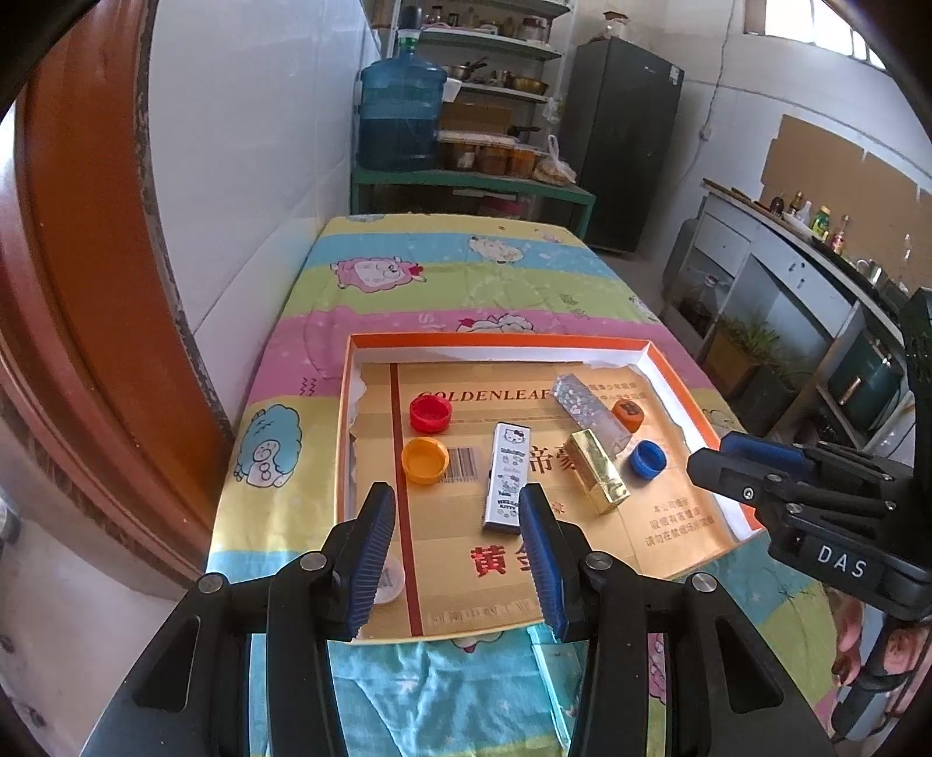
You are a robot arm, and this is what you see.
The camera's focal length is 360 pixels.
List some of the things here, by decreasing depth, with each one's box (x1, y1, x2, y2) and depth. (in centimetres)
green potted plant: [702, 316, 779, 399]; 107.2 cm
blue water jug: [357, 30, 446, 171]; 80.9 cm
orange bottle cap: [612, 399, 645, 433]; 28.1 cm
red bottle cap: [409, 395, 453, 434]; 26.4 cm
blue bottle cap: [628, 440, 667, 480]; 25.9 cm
white rectangular box: [483, 423, 531, 533]; 24.0 cm
orange bottle cap: [401, 437, 450, 485]; 23.1 cm
gold rectangular box: [564, 429, 630, 514]; 22.5 cm
white bottle cap: [374, 554, 405, 604]; 18.1 cm

